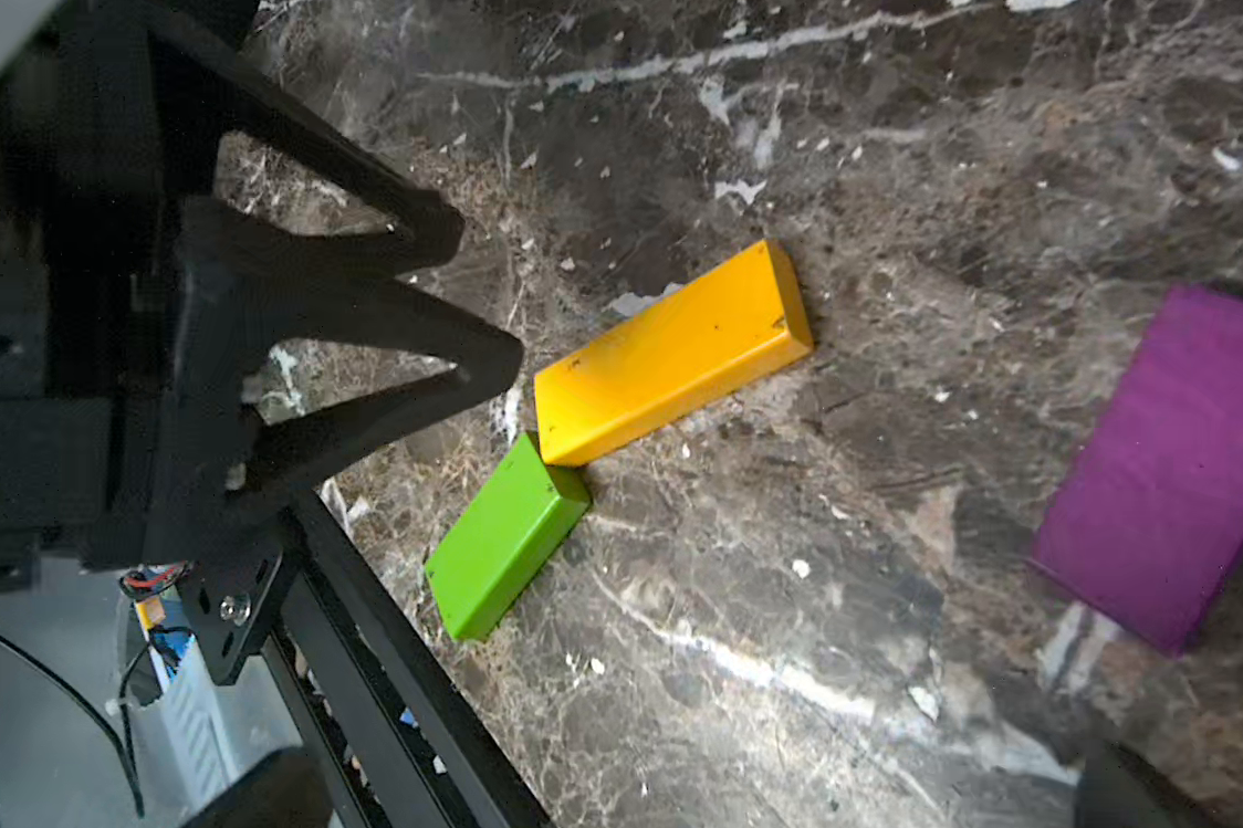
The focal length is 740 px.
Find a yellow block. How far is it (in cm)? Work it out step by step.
Pixel: (713, 336)
Edges: (640, 313), (692, 409)
Size in pixels = sqrt((692 - 640)^2 + (409 - 313)^2) = 109 px
Physical size: about 3.1 cm
Distance = focal length * physical size / size in pixels = 740 * 3.1 / 109 = 21.0 cm
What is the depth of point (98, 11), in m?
0.151
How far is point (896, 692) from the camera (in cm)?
16.8
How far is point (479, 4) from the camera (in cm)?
35.2
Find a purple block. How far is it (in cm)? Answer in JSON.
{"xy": [1171, 484], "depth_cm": 13.5}
